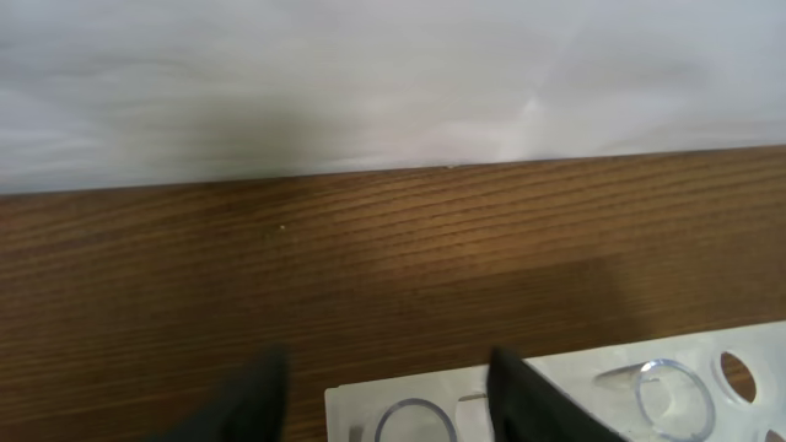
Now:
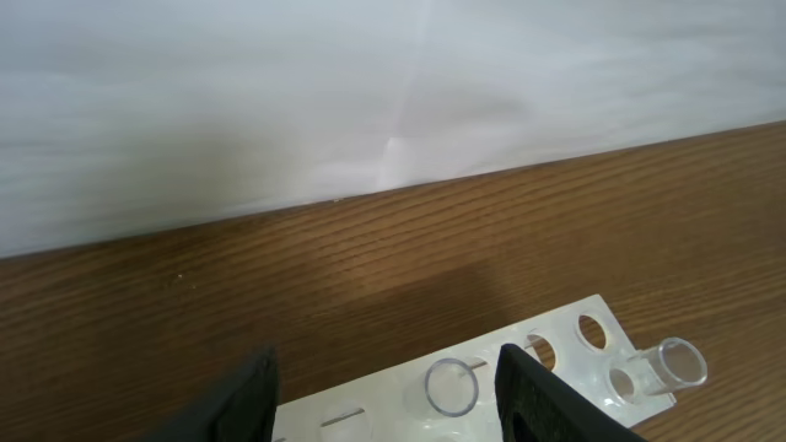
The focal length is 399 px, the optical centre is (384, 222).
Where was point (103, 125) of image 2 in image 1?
[231, 49]
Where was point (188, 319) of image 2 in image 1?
[288, 274]
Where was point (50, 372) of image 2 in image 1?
[153, 307]
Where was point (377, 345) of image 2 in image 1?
[489, 334]
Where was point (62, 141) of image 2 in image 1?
[187, 64]
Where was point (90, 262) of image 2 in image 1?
[195, 201]
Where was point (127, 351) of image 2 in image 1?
[225, 298]
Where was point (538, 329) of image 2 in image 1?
[736, 348]
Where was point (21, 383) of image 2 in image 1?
[127, 313]
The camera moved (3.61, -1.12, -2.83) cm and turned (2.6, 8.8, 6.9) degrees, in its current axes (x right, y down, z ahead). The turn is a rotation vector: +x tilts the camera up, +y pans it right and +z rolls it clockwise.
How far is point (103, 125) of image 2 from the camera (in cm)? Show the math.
Same point in image 1: (231, 49)
Lens distortion: small
Corrected for the turn = (231, 49) rotated by (-2.6, -8.8, -6.9) degrees = (139, 82)
Shift in y = 82 - 125 = -43 px
Pixels from centre = 82 - 222 = -140 px
Depth = (focal length × move down - pixels from centre × move ahead) / shift = (399 × (-1.12) - (-140) × (-2.83)) / (-43) = (-446.88 - 396.2) / (-43) = -843.08 / (-43) = 19.6 cm
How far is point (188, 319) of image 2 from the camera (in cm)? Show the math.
Same point in image 1: (288, 274)
Lens distortion: small
Corrected for the turn = (288, 274) rotated by (-2.6, -8.8, -6.9) degrees = (228, 311)
Shift in x = 228 - 188 = 40 px
Pixels from centre = 228 - 384 = -156 px
Depth = (focal length × move right - pixels from centre × move ahead) / shift = (399 × 3.61 - (-156) × (-2.83)) / 40 = (1440.39 - 441.48) / 40 = 998.91 / 40 = 25.0 cm
